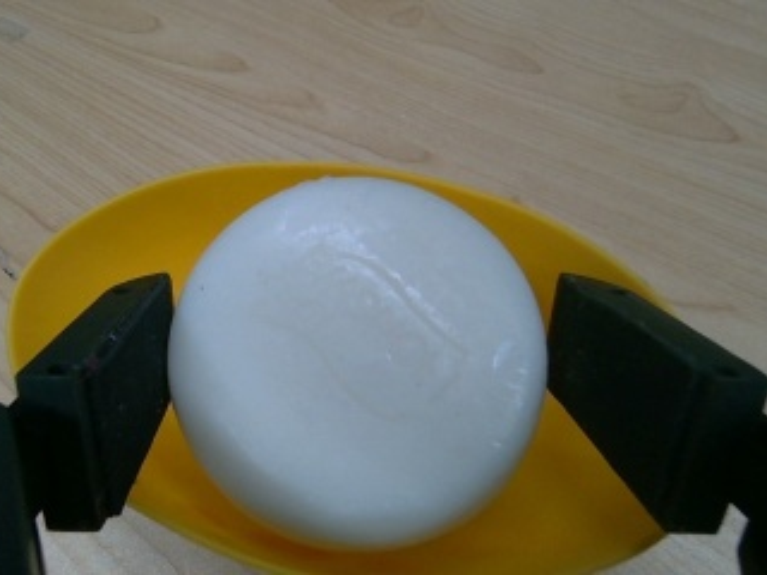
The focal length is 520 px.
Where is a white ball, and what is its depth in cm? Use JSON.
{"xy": [358, 334], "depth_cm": 7.1}
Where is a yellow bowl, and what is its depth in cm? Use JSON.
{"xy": [161, 216], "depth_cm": 10.0}
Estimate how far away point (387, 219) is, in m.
0.078
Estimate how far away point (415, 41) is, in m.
0.204
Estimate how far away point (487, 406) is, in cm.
6.8
